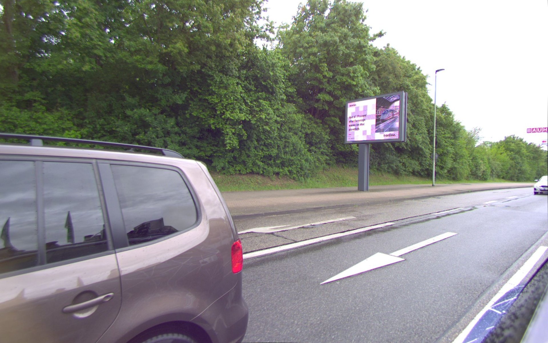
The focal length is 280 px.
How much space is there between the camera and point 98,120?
45.2ft

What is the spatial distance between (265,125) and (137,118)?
6512 millimetres

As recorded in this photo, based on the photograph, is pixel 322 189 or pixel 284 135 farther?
pixel 284 135

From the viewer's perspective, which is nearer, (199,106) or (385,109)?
(199,106)

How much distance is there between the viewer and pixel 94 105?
44.0ft

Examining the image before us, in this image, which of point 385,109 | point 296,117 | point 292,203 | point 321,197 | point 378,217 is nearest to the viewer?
point 378,217

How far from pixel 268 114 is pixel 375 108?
6712 mm

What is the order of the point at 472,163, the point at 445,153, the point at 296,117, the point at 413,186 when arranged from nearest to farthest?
the point at 296,117 → the point at 413,186 → the point at 445,153 → the point at 472,163

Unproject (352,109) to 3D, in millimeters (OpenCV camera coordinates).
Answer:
(5431, -3746, 18636)

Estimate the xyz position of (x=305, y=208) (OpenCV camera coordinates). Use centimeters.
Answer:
(129, 140, 1032)

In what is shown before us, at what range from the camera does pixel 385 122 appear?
17.0m

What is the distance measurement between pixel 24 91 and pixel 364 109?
17985 millimetres

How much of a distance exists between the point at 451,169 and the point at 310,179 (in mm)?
29054

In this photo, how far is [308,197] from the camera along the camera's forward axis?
13213mm

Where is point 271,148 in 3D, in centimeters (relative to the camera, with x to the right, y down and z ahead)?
(5, -130, 1909)

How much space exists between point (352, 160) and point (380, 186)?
20.3 feet

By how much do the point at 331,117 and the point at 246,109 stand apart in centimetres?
852

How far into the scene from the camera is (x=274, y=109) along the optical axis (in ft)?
61.7

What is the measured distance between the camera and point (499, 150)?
2208 inches

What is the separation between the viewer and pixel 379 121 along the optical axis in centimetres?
1723

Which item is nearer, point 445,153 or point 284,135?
point 284,135

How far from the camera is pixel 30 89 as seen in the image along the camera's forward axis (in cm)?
1299

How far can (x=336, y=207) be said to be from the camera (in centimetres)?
1123
